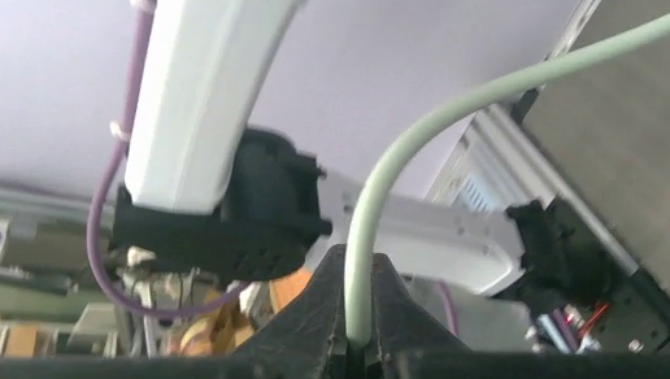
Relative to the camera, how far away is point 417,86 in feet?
2.473

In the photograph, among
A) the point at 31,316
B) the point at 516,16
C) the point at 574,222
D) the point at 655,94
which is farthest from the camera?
the point at 31,316

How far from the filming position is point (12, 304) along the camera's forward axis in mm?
3925

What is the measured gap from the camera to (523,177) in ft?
2.264

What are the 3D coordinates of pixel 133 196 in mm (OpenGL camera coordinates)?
(-115, -4, -330)

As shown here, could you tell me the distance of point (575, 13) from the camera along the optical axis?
2.248 ft

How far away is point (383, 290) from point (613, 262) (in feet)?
1.683

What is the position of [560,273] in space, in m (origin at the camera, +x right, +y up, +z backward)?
(0.206, -0.076, -0.498)

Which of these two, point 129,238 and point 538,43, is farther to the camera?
point 538,43

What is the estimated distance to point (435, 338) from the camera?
8.6 centimetres

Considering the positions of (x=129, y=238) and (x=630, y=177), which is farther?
(x=630, y=177)

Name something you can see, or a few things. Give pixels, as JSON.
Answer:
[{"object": "mint cable", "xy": [503, 86]}]

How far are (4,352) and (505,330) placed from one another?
12.726 feet

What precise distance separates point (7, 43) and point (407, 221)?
1.530 feet

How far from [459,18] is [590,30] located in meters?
0.158

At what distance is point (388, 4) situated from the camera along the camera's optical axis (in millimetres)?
671

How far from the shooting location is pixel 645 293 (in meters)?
0.508

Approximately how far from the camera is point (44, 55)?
0.621 meters
